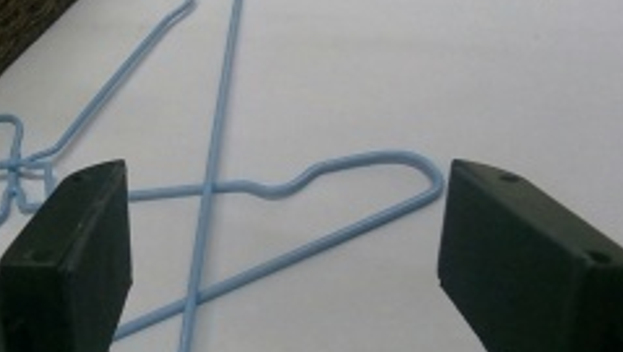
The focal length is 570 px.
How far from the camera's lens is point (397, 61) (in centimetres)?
30.7

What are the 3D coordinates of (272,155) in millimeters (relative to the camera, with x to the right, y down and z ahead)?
(-20, -10, 280)

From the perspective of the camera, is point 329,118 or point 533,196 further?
point 329,118

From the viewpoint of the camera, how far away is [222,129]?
11.82 inches

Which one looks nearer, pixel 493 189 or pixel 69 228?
pixel 69 228

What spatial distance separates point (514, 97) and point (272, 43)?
0.463 ft

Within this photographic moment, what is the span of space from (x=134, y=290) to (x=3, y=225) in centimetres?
10.0

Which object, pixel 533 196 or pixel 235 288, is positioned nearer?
pixel 533 196

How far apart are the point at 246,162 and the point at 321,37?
0.321 feet

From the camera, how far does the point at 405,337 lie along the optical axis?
0.21 meters

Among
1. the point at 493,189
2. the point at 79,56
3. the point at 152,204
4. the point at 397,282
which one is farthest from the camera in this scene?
the point at 79,56

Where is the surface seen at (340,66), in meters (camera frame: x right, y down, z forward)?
(0.014, -0.060, 0.313)

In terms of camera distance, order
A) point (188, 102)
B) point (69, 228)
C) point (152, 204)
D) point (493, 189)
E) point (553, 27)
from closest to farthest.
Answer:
point (69, 228)
point (493, 189)
point (152, 204)
point (553, 27)
point (188, 102)

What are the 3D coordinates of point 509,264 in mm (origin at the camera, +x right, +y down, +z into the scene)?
(28, 13, 87)

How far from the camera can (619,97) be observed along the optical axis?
0.856ft

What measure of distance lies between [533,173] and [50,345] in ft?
0.71

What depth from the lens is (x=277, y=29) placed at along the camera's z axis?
0.35 m

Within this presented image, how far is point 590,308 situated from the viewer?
0.07m

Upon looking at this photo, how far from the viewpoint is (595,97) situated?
26.3 centimetres

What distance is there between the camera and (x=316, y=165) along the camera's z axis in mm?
267

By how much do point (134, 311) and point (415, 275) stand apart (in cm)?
11.8

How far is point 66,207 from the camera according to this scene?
8.0 centimetres

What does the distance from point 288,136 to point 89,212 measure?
0.21 m
